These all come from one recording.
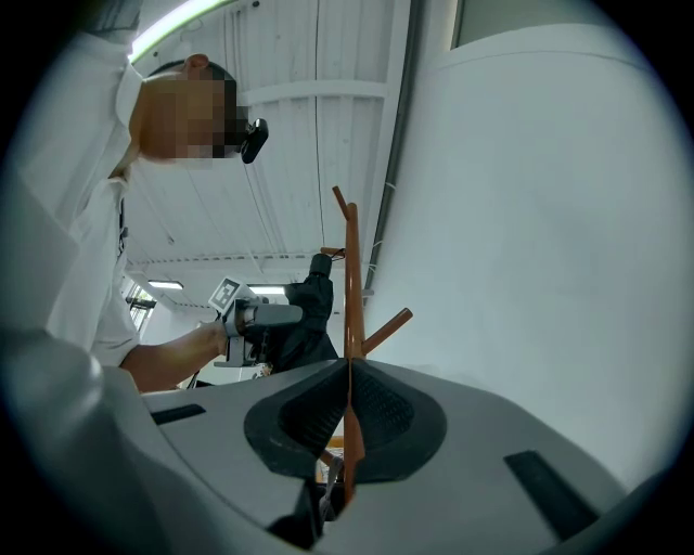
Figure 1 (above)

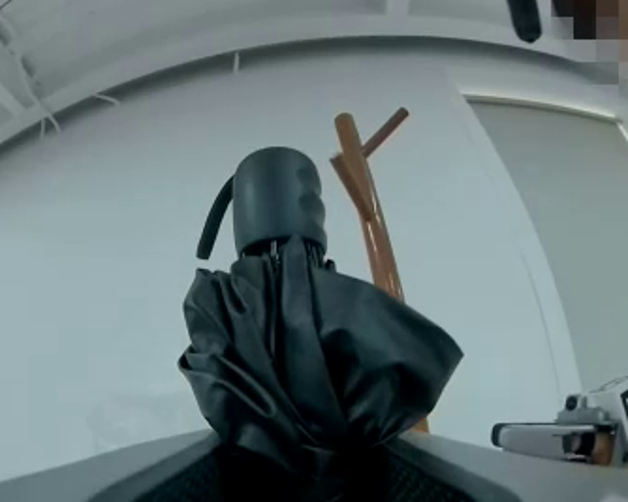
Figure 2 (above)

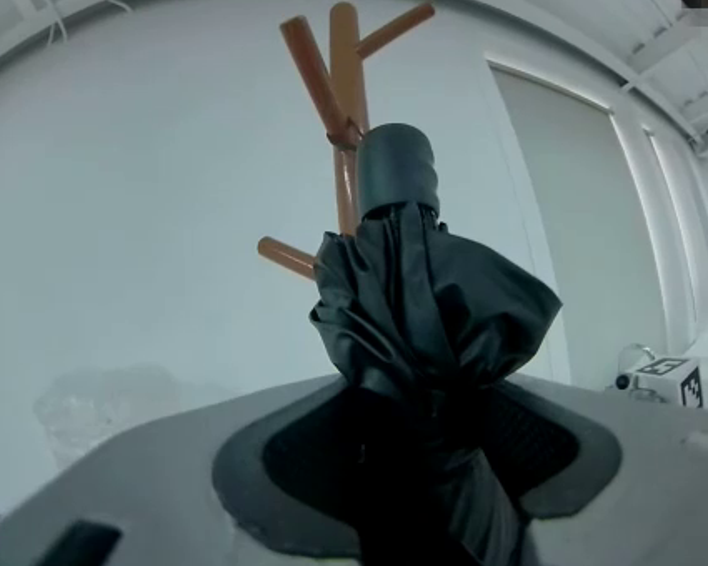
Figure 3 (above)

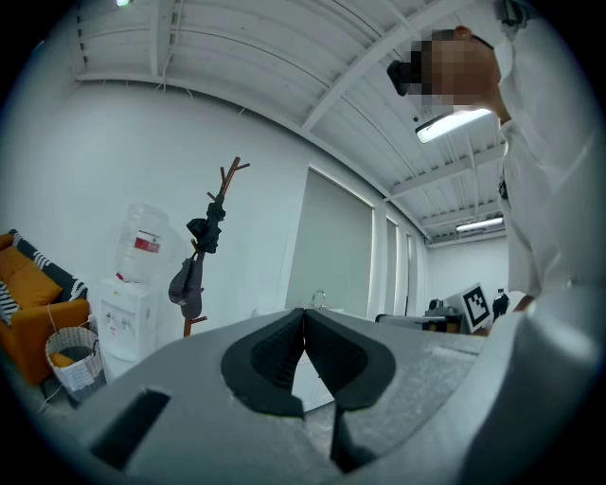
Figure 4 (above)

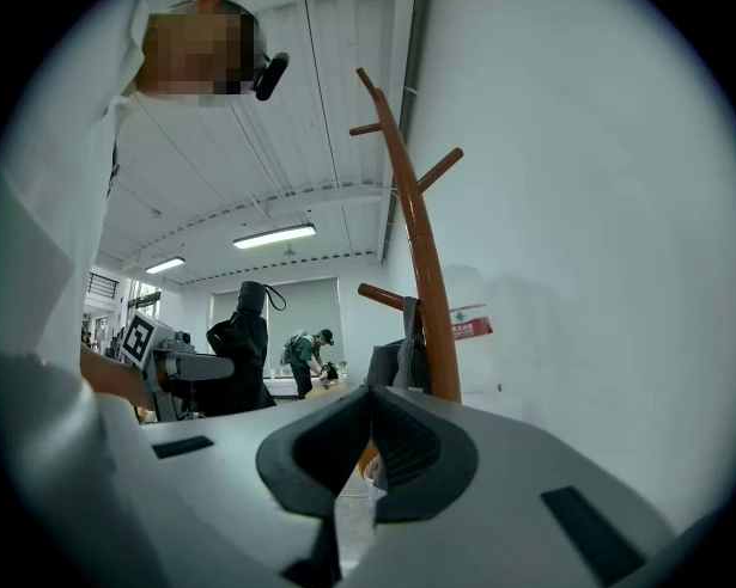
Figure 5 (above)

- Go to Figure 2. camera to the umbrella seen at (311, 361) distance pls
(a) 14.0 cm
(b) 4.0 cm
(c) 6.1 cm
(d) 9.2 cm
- d
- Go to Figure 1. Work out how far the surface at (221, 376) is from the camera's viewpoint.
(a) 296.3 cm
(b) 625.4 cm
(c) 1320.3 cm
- a
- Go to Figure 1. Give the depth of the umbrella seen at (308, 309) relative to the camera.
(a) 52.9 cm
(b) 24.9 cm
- b
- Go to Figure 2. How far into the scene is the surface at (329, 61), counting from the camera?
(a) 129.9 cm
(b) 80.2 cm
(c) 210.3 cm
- a
